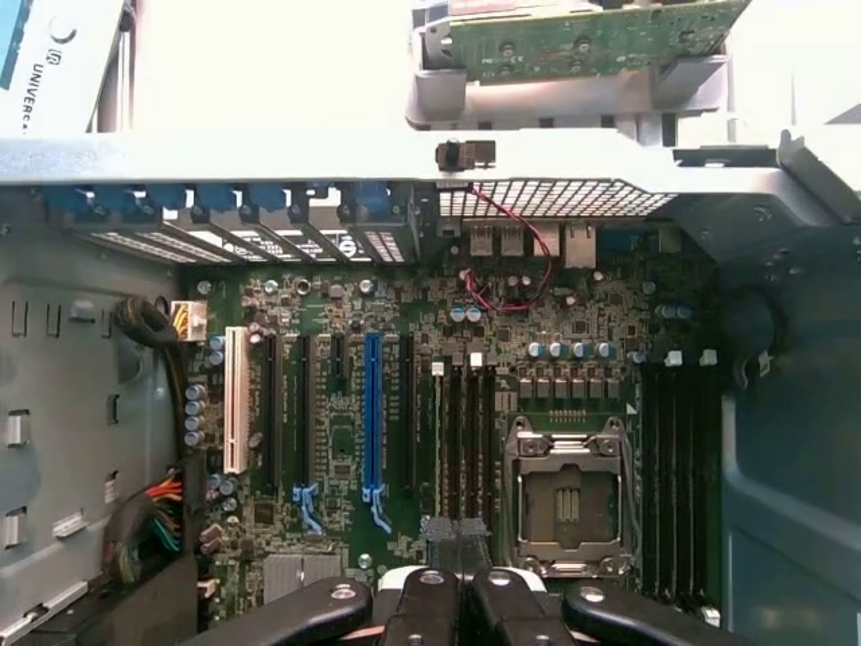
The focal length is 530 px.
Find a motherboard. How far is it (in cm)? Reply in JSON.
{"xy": [371, 407], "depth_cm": 31.5}
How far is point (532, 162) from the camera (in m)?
0.173
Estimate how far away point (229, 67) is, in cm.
34.5
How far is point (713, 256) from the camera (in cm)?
26.9
